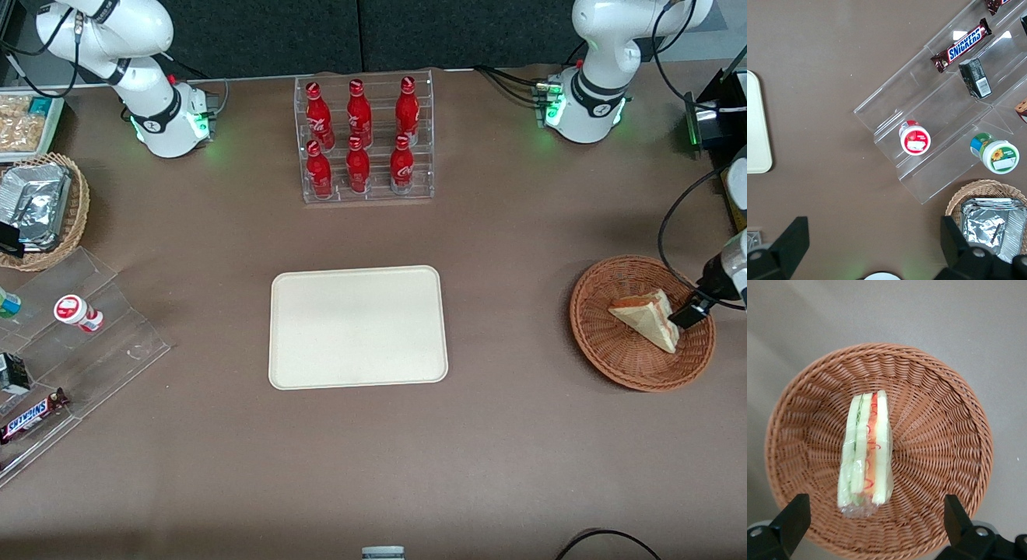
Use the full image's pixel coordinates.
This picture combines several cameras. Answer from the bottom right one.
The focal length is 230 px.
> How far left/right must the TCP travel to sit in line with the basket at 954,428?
right 3.8 inches
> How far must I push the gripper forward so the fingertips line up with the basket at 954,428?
6.7 inches
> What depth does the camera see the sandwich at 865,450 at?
9.8 inches
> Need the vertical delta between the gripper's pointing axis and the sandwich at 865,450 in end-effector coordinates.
up 0.4 inches
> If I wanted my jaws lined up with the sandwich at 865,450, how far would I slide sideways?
left 0.8 inches
